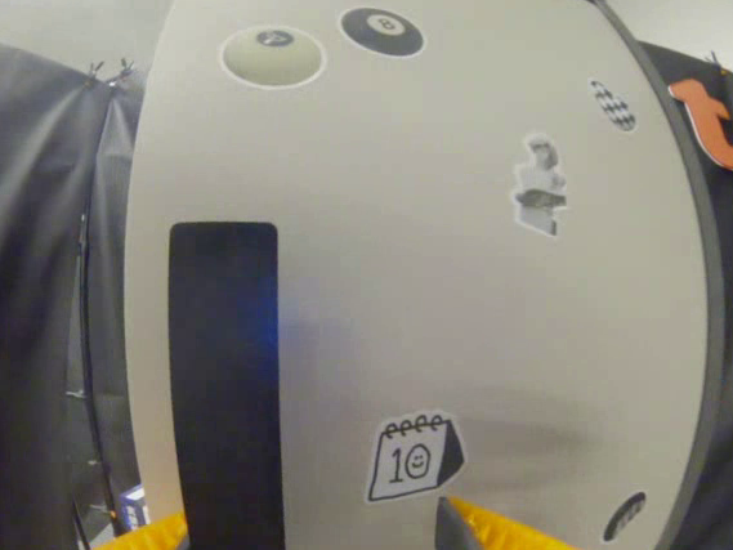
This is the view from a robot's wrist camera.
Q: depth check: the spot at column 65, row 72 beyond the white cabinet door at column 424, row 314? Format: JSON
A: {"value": true}
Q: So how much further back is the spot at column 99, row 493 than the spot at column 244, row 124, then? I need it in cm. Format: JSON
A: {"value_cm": 58.1}
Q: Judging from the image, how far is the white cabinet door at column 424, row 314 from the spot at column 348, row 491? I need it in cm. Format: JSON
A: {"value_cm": 7.9}
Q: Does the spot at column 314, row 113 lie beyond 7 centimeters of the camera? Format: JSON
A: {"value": true}
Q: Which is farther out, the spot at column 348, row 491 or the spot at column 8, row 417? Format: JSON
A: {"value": "spot at column 8, row 417"}
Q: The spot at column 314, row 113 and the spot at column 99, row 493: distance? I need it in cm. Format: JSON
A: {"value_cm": 105.6}
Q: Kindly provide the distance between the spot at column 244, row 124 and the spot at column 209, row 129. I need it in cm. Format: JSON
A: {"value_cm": 1.2}
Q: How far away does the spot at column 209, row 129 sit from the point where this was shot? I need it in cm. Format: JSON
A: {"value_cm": 13.6}
